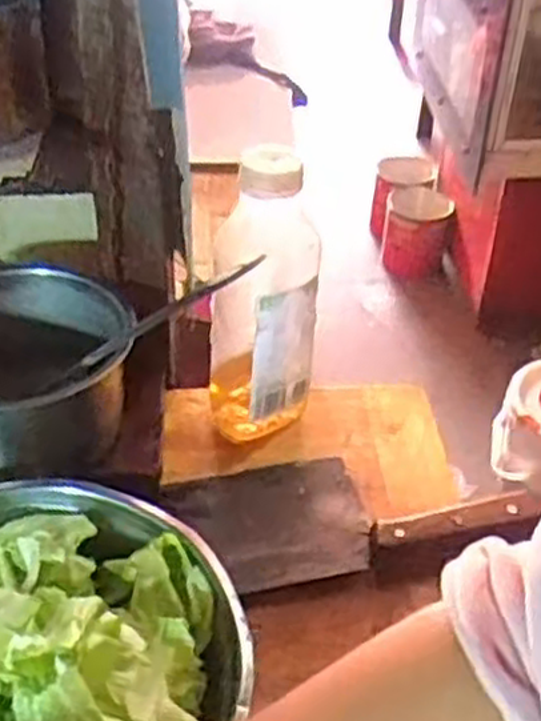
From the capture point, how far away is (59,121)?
576 millimetres

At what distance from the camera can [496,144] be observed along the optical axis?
1.744 m

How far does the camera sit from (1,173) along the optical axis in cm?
49.8

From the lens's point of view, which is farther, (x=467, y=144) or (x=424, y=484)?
(x=467, y=144)

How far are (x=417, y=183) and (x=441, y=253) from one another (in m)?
0.171

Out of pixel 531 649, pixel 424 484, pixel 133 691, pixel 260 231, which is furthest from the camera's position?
pixel 424 484

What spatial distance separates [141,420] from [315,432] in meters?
0.126

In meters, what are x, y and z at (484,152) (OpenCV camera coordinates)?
(0.387, -0.376, 1.763)

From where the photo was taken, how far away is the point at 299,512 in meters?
0.623

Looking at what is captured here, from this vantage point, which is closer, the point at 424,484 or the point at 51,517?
the point at 51,517

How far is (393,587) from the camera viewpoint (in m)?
0.581

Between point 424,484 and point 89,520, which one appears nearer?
point 89,520

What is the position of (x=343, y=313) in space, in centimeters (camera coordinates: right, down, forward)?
(15.7, -10.0, 209.1)

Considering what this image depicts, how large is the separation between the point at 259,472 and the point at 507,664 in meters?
0.375

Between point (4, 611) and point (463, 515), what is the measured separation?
11.40 inches

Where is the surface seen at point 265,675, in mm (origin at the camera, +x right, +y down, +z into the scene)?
(-3, 180, 544)

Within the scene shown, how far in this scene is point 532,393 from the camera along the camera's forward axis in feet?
5.418

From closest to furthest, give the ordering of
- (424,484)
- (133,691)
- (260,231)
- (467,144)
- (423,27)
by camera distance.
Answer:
(133,691)
(260,231)
(424,484)
(467,144)
(423,27)

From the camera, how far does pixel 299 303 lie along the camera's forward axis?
2.022 ft

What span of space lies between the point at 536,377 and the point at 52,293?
1167 millimetres

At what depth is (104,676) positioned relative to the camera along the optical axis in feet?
1.536

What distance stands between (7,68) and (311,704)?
367 mm

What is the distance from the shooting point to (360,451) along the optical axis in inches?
26.82
